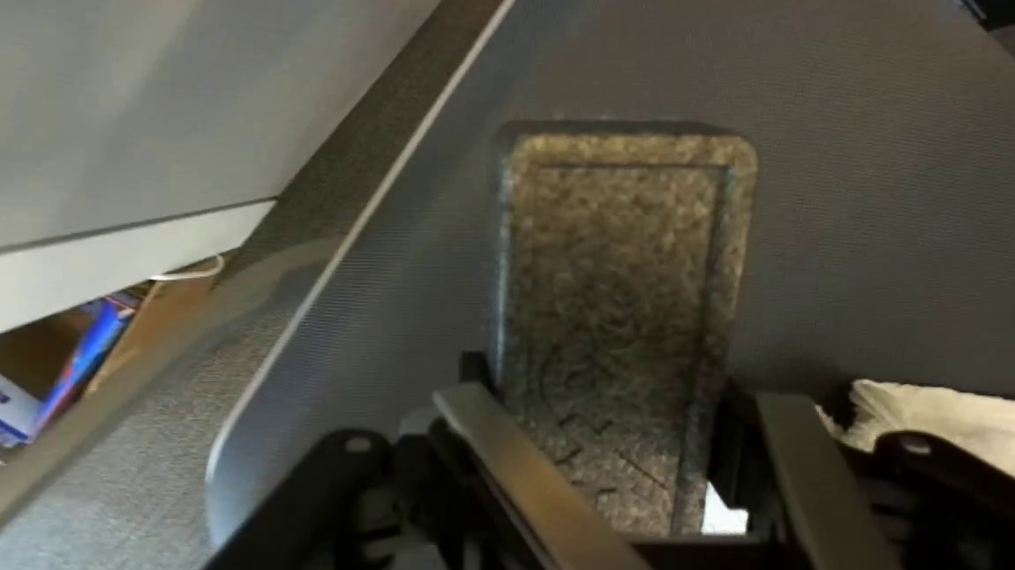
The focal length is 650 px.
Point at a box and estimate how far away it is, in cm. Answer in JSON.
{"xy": [8, 386], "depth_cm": 97.3}
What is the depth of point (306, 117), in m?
0.94
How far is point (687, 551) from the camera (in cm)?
9.2
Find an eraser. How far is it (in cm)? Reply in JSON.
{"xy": [621, 272], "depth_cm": 12.9}
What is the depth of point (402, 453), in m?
0.12
